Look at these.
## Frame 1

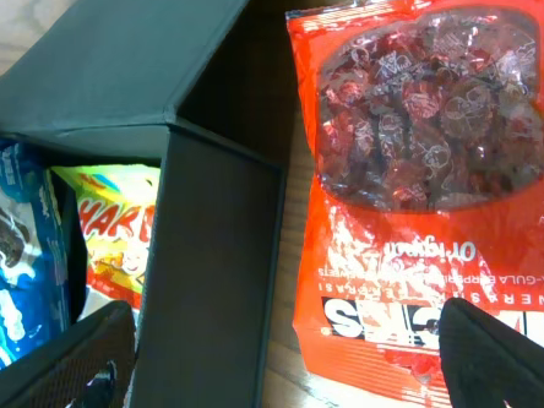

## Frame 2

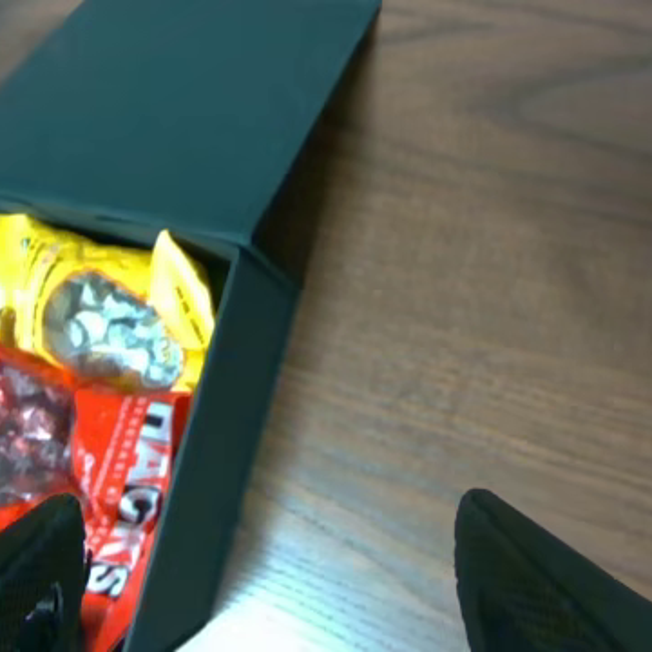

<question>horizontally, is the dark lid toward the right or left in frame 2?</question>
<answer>left</answer>
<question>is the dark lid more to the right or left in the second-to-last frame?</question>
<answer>left</answer>
